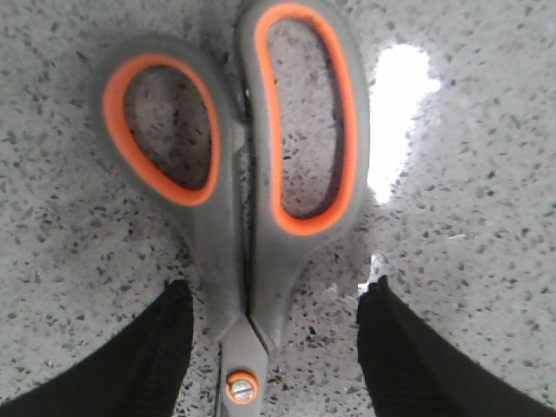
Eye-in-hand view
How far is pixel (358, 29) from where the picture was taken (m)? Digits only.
0.127

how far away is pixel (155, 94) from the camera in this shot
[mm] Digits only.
131

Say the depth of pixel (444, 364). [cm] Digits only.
7.7

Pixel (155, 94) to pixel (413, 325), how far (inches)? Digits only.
3.8

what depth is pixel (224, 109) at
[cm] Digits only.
12.0

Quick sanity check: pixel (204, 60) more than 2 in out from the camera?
yes

